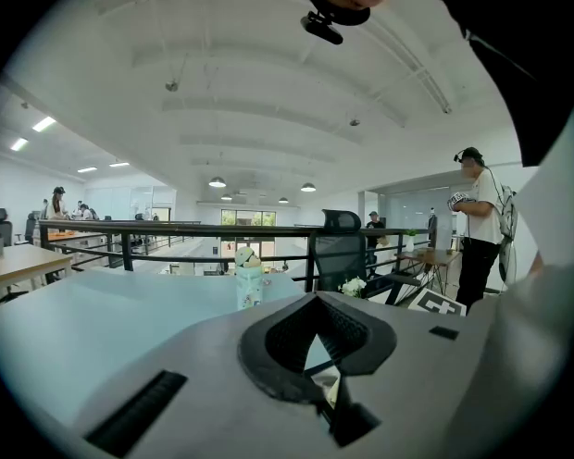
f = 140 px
the surface at x=281, y=215 camera depth:
21.4ft.
distance from camera to the surface at x=333, y=99:
7.4ft.
the surface at x=279, y=140 z-depth:
12.5ft.
